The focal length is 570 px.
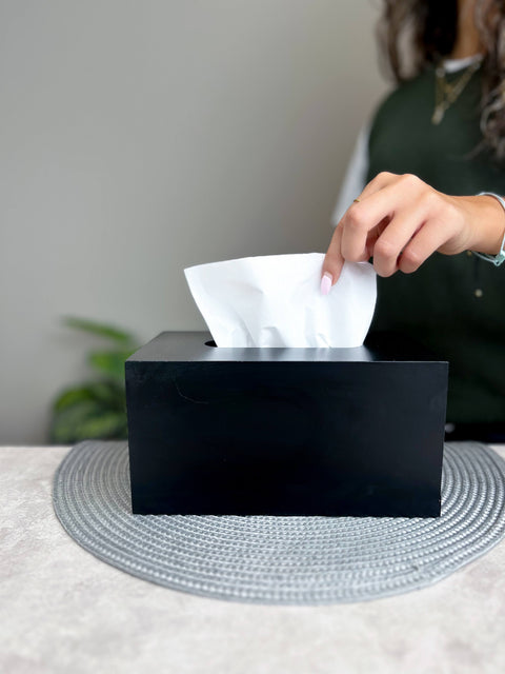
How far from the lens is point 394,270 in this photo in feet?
1.88

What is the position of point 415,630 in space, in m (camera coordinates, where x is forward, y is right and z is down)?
(0.38, 0.11, 0.20)

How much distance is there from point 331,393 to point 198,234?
1279 mm

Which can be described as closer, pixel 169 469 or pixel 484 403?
pixel 169 469

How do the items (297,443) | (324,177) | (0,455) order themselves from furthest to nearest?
(324,177) > (0,455) > (297,443)

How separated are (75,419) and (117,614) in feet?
4.78

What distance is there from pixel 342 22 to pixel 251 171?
0.47 meters

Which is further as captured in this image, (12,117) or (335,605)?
(12,117)

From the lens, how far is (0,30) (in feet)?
5.42

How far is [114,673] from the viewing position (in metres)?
0.34

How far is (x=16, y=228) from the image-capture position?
1.77 m

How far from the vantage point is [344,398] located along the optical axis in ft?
1.72

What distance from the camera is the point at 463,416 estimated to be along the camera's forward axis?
102cm

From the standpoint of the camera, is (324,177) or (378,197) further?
(324,177)

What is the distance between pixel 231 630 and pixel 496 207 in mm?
531

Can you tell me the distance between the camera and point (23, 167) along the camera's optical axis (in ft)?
5.67

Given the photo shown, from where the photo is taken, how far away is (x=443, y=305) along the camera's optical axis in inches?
40.9

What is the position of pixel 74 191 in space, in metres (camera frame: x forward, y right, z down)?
(1.74, -0.54, -0.44)

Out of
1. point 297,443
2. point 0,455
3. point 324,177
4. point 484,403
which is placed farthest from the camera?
point 324,177

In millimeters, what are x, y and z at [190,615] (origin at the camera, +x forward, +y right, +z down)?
(400, -43, 195)

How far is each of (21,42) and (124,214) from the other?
0.56 m

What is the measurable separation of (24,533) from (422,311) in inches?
31.1

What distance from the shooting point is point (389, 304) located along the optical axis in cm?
111
